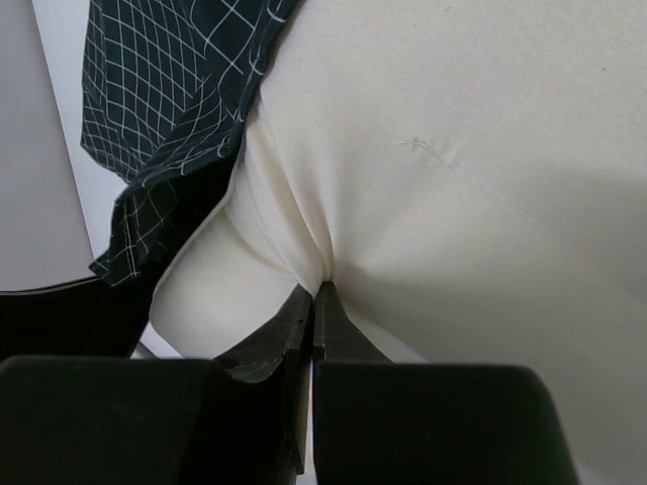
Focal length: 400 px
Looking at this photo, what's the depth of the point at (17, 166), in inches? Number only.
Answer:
20.4
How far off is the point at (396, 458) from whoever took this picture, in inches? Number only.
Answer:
1.1
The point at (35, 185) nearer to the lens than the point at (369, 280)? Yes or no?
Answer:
no
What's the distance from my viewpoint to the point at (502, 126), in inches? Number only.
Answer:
4.7
